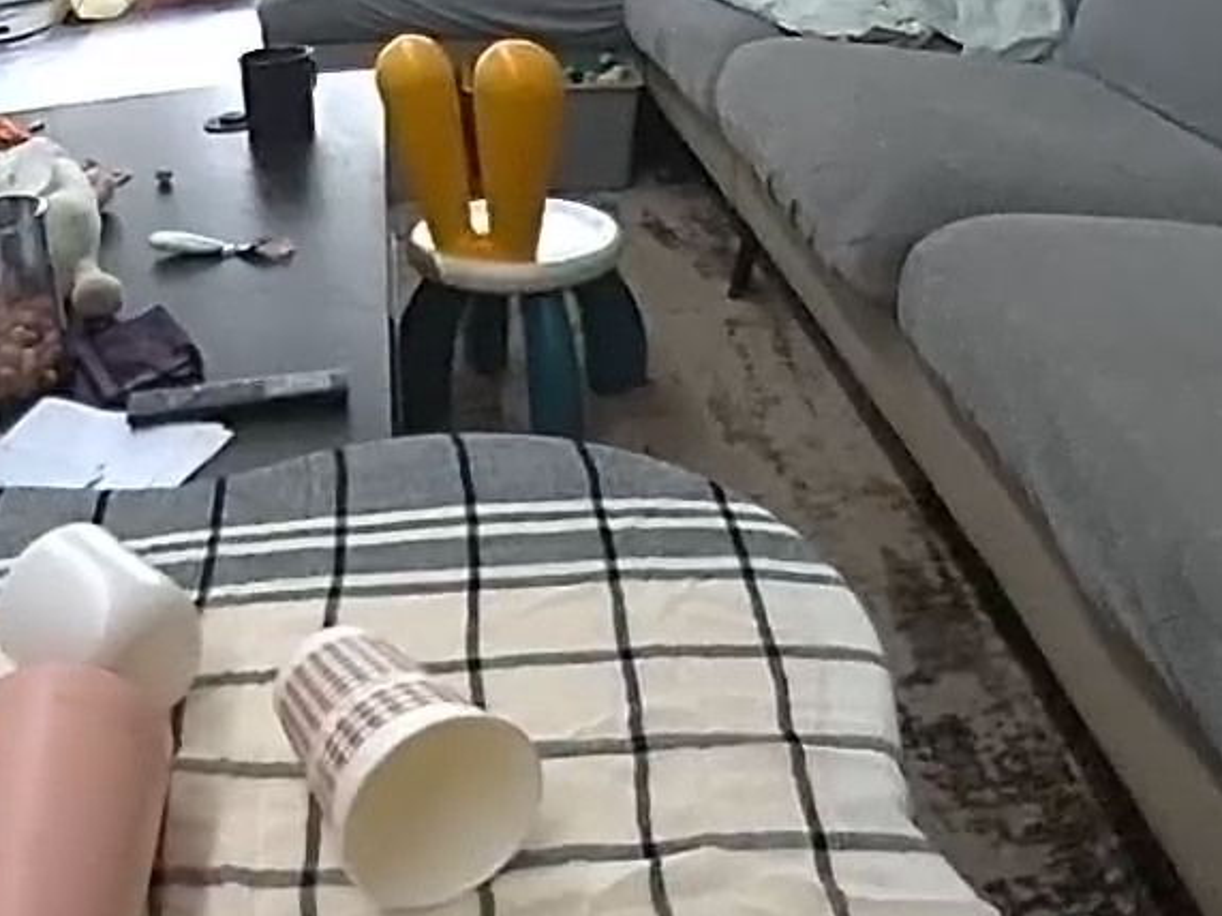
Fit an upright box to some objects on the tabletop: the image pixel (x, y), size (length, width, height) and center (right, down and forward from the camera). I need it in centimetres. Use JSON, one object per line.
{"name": "paper cup", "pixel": [424, 792], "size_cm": [9.6, 6.6, 6.7], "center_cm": [-7.9, 10.5, 42.8]}

